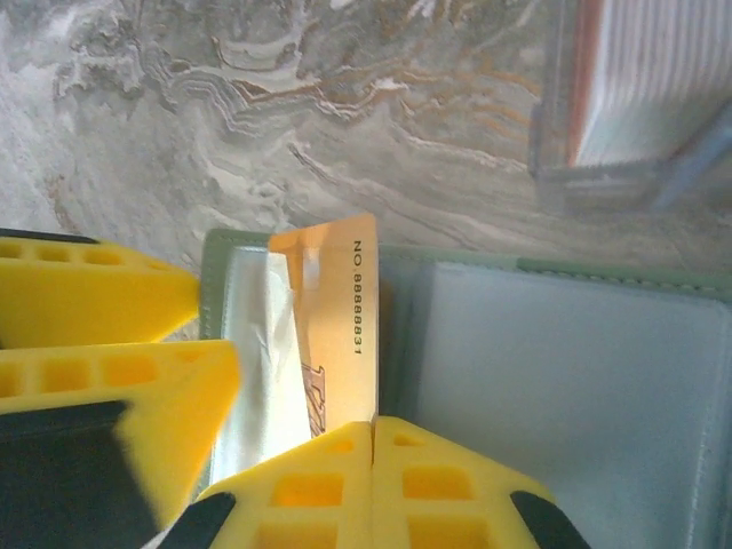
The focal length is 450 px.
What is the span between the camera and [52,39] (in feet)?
0.882

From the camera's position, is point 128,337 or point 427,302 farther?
point 128,337

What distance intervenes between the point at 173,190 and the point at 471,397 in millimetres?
146

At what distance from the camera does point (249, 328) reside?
14.3 centimetres

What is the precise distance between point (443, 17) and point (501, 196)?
0.052 metres

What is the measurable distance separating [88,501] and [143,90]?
0.182m

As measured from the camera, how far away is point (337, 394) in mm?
103

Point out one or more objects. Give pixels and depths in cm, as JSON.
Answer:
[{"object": "card holder", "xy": [572, 388], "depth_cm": 9.4}, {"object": "pocket", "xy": [246, 343], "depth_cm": 14.4}, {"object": "tan card", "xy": [339, 307], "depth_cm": 10.2}]

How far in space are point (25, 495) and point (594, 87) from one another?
4.16 inches

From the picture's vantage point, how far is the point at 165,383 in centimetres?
9.6

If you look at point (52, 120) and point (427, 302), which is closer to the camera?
point (427, 302)

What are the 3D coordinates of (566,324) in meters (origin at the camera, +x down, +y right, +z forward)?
(0.011, 0.043, 0.096)

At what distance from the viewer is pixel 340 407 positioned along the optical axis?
0.103m

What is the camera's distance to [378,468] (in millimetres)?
71

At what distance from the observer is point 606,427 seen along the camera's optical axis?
90 mm

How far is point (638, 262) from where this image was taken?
89mm

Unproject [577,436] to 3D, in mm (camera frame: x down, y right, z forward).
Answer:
(34, 44, 93)
